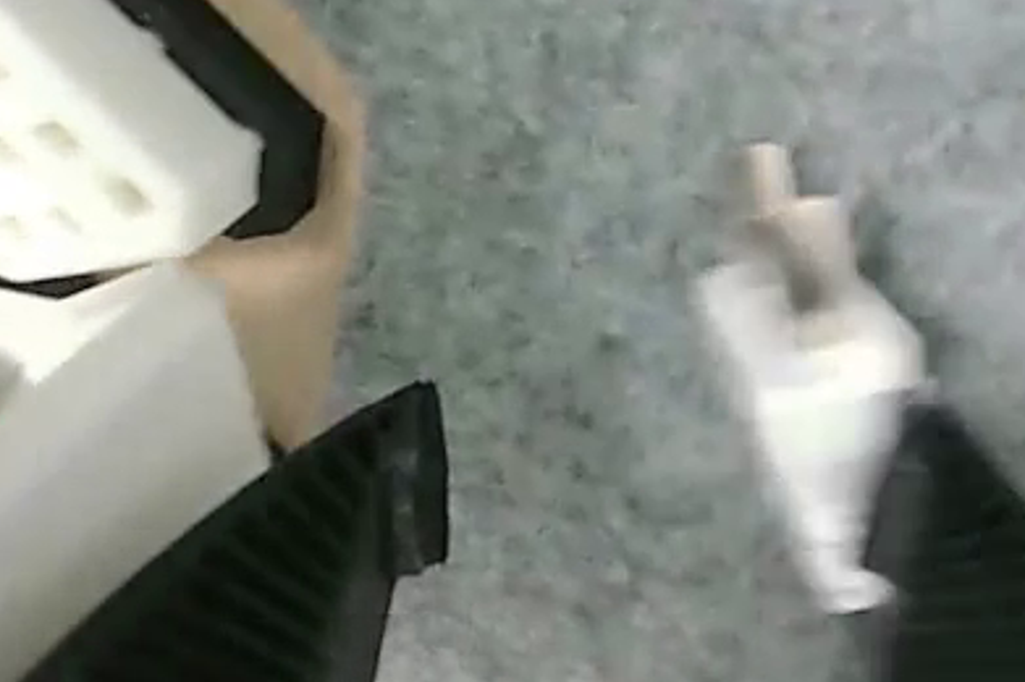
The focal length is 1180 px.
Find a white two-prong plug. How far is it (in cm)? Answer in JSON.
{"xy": [824, 365], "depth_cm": 11.8}
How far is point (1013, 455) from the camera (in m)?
0.126
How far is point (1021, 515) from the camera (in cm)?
10.6
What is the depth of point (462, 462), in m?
0.151
